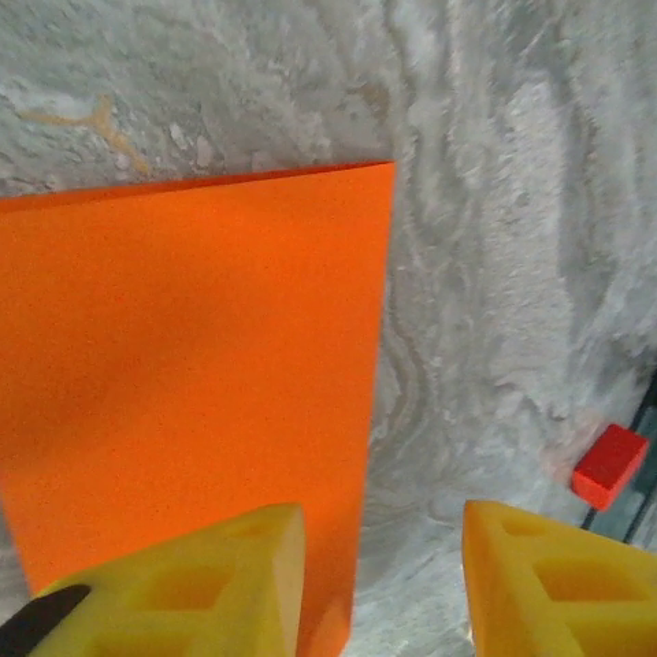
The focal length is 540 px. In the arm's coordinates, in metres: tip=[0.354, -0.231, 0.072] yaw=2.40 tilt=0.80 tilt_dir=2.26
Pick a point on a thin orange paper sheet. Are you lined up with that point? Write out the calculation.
Thin orange paper sheet: pixel (164, 345)
Going straight down, the gripper lands at: (220, 398)
Offset right in the picture ~ -0.010 m
Offset up in the picture ~ 0.020 m
Picture right, in the arm's axes = (cos(yaw), sin(yaw)) = (cos(2.40), sin(2.40)) = (-0.737, 0.675)
Picture up, in the arm's axes = (-sin(yaw), cos(yaw)) = (-0.675, -0.737)
Move = offset right * picture right + offset up * picture up = -0.010 * (-0.737, 0.675) + 0.020 * (-0.675, -0.737) = (-0.006, -0.021) m
Goal = tip + move = (0.354, -0.231) + (-0.006, -0.021) = (0.348, -0.252) m
Length of the move = sqrt((-0.006)**2 + (-0.021)**2) = 0.022 m
Lined up (within 0.02 m)? 0.022 >= 0.02, so no
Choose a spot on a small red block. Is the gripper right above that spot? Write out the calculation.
Small red block: pixel (602, 472)
Going straight down, the gripper lands at: (220, 398)
Offset right in the picture ~ 0.275 m
Offset up in the picture ~ -0.222 m
Picture right, in the arm's axes = (cos(yaw), sin(yaw)) = (cos(2.40), sin(2.40)) = (-0.737, 0.675)
Picture up, in the arm's axes = (-sin(yaw), cos(yaw)) = (-0.675, -0.737)
Move = offset right * picture right + offset up * picture up = 0.275 * (-0.737, 0.675) + (-0.222) * (-0.675, -0.737) = (-0.053, 0.349) m
Goal = tip + move = (0.354, -0.231) + (-0.053, 0.349) = (0.301, 0.118) m
Length of the move = sqrt((-0.053)**2 + 0.349**2) = 0.353 m
Lined up (within 0.02 m)? 0.353 >= 0.02, so no
